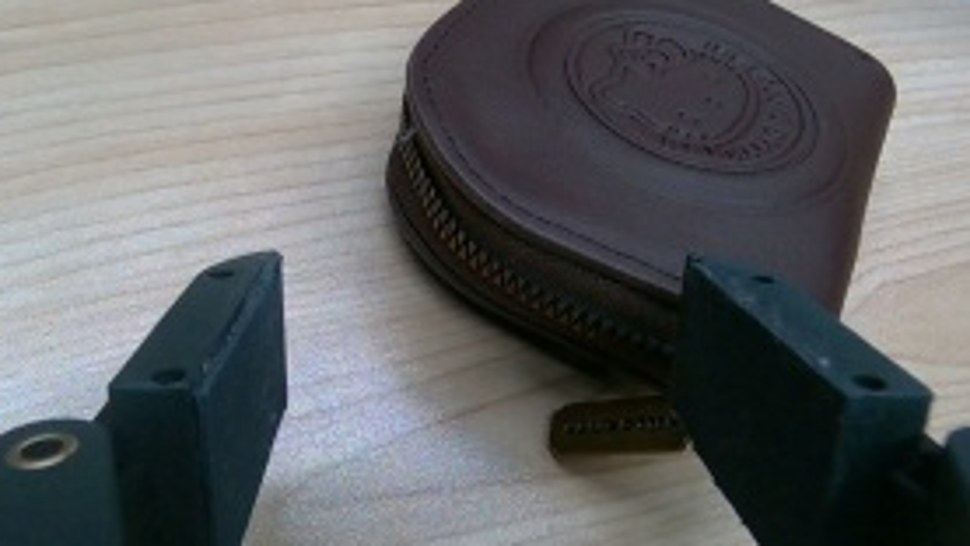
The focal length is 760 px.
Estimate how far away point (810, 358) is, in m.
0.074
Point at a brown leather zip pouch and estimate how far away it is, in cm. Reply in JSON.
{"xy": [642, 124], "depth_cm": 13.6}
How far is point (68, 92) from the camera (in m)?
0.162
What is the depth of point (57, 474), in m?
0.062
